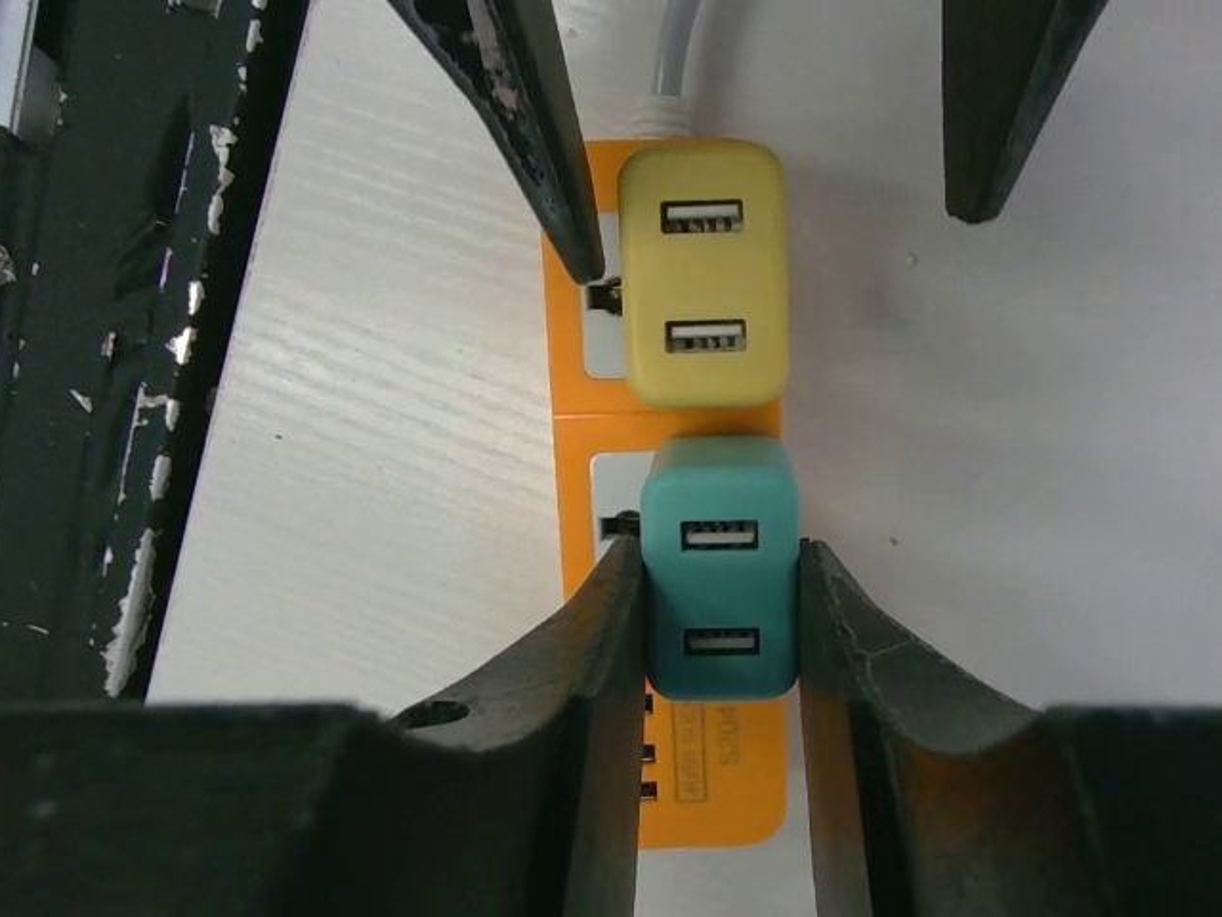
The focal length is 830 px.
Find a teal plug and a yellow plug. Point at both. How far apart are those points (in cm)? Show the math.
Teal plug: pixel (722, 491), depth ≈ 13.0 cm
Yellow plug: pixel (699, 186), depth ≈ 12.8 cm
Gap in the image plane ≈ 4.8 cm
Depth gap = 13.0 - 12.8 = 0.2 cm
Total distance = √(gap in the image plane² + depth gap²) = √(4.8² + 0.2²) = 4.8 cm
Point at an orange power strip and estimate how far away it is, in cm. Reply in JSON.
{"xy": [716, 744], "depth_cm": 18.5}
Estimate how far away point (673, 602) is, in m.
0.132
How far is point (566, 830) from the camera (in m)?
0.062
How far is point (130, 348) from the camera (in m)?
0.199
